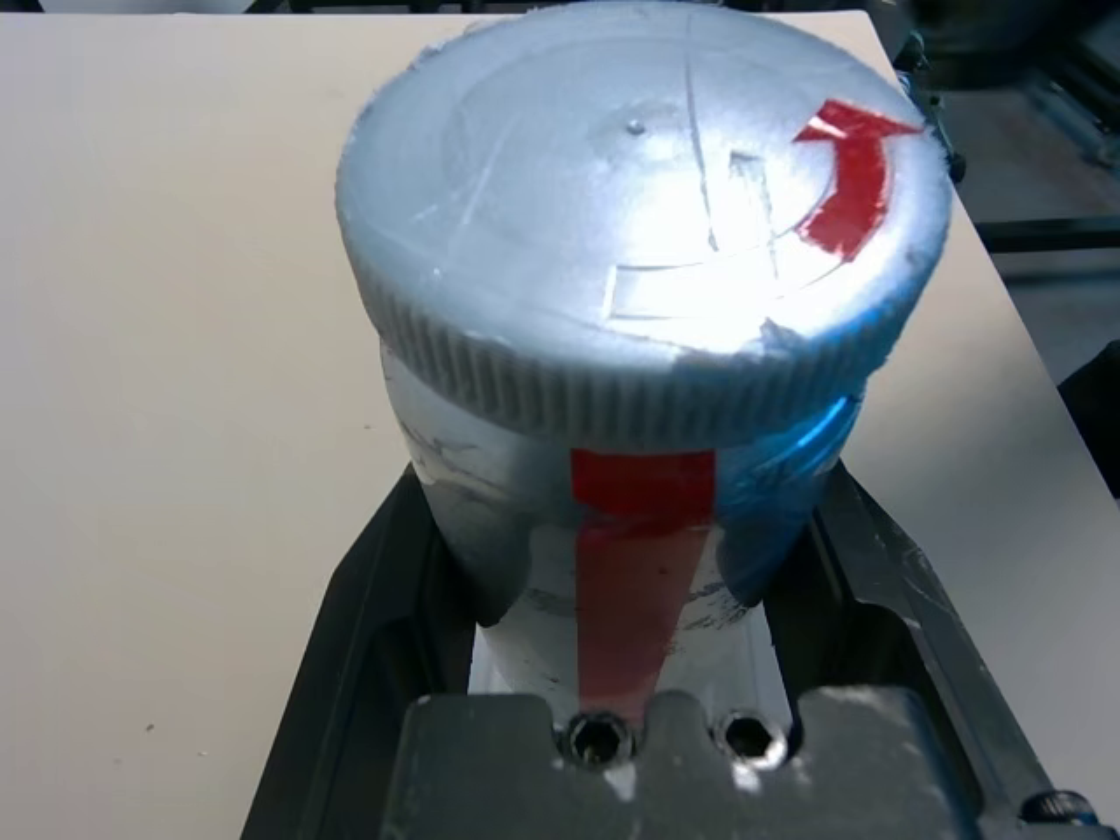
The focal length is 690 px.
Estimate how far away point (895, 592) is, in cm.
7.6
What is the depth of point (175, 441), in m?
0.261
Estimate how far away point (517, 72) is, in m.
0.070
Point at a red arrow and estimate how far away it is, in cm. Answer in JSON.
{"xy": [842, 226], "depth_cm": 5.8}
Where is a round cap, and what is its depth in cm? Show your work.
Pixel: (643, 226)
Endpoints: (342, 227), (945, 227)
Apparent size = 945 - 342 = 603 px
True size ≈ 5.3 cm
Depth = focal length · true size / apparent size = 690 · 5.3 / 603 = 6.1 cm
